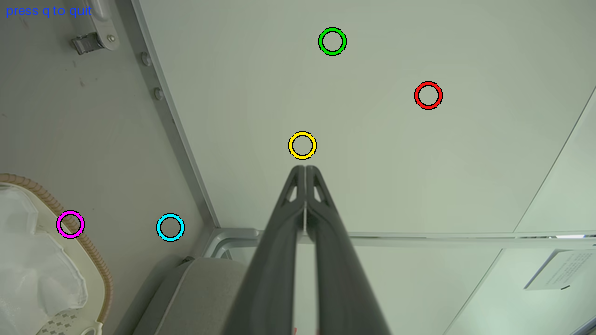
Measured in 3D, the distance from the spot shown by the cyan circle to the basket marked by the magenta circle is forty-six centimetres.
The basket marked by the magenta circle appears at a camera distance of thirty-one centimetres.
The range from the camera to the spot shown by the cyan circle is seventy-four centimetres.
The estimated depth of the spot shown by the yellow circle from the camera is sixty-nine centimetres.
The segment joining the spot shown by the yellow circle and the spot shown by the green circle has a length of twenty-nine centimetres.
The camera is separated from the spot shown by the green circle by fifty-three centimetres.
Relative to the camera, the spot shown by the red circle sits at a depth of fifty-six centimetres.
